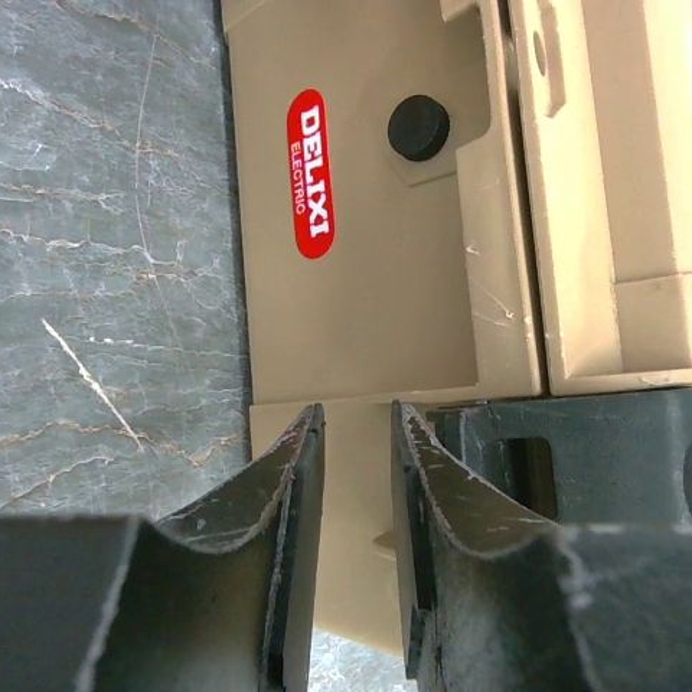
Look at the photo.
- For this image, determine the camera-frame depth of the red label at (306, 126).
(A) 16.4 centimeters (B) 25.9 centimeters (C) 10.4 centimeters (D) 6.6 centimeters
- (B)
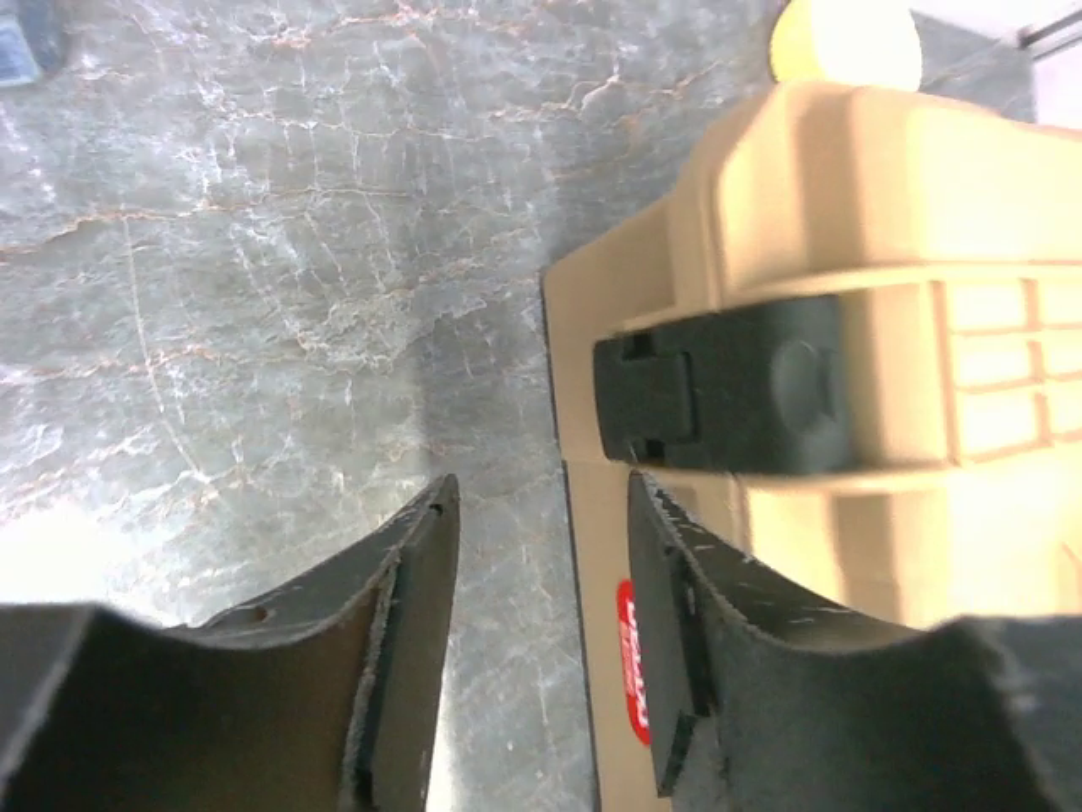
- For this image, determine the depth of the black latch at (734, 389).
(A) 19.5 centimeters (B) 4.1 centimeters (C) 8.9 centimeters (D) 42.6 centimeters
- (A)
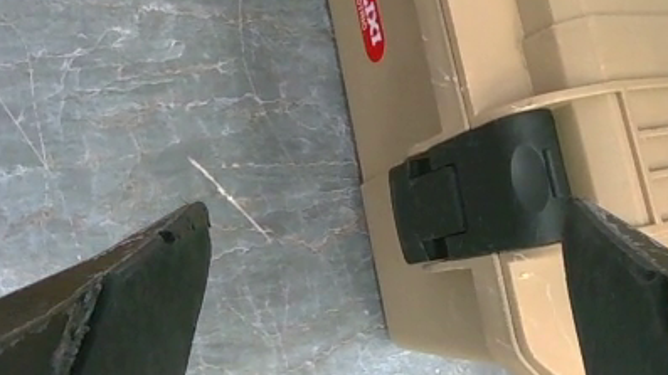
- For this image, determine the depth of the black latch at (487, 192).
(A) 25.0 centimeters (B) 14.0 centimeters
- (A)
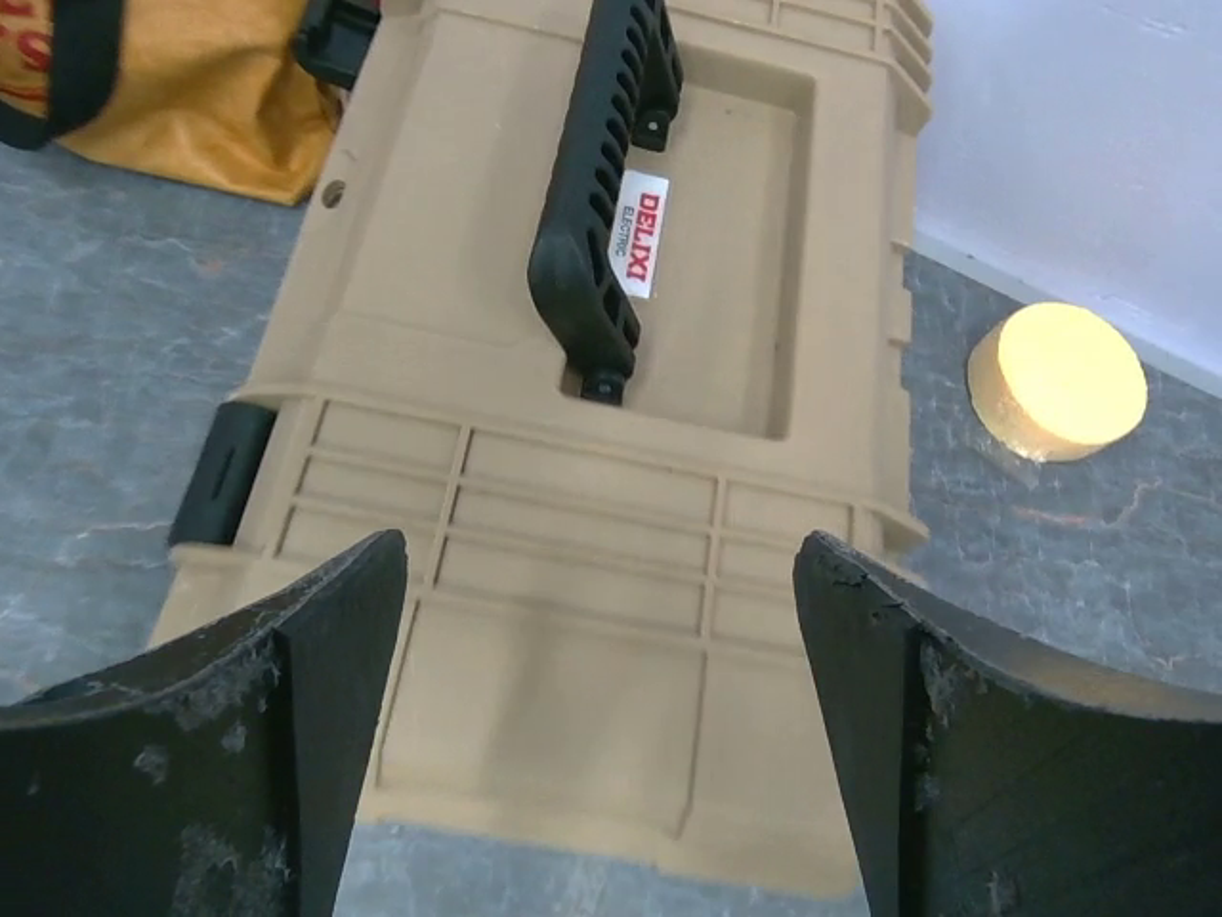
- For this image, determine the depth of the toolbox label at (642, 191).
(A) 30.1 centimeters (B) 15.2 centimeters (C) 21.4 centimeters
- (A)
